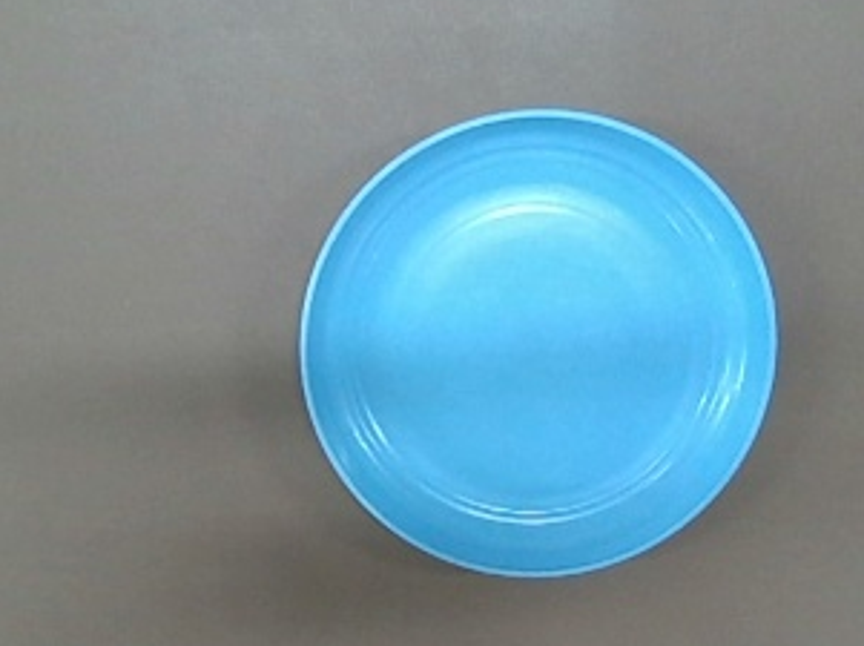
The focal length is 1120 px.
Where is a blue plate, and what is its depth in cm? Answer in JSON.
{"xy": [538, 334], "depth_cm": 47.8}
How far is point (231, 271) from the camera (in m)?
0.475
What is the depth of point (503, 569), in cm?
48.0
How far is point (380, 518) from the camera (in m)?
0.475
